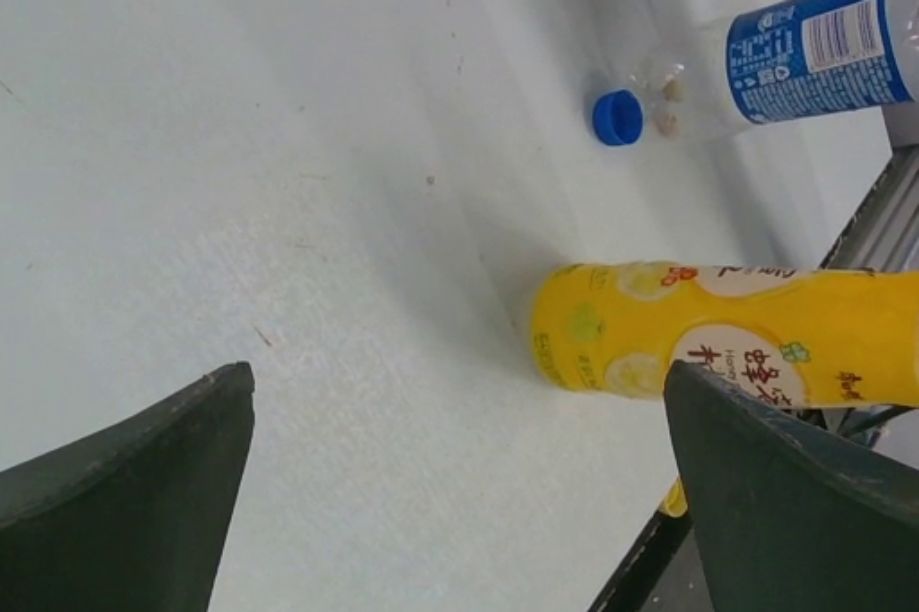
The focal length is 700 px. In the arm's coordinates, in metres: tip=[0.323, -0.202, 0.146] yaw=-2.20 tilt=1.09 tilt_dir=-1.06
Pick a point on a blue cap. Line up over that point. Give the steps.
Blue cap: pixel (618, 117)
Going straight down, the gripper lands at: (222, 358)
Gap right in the picture ≈ 0.221 m
Gap up in the picture ≈ 0.131 m
Picture right, in the arm's axes = (cos(yaw), sin(yaw)) = (cos(-2.20), sin(-2.20)) = (-0.589, -0.808)
Picture up, in the arm's axes = (-sin(yaw), cos(yaw)) = (0.808, -0.589)
Move = gap right * picture right + gap up * picture up = 0.221 * (-0.589, -0.808) + 0.131 * (0.808, -0.589) = (-0.024, -0.256) m
Goal = tip + move = (0.323, -0.202) + (-0.024, -0.256) = (0.299, -0.458) m
Distance to move = sqrt((-0.024)^2 + (-0.256)^2) = 0.257 m
Already lined up (within 0.02 m)? 0.257 >= 0.02, so no
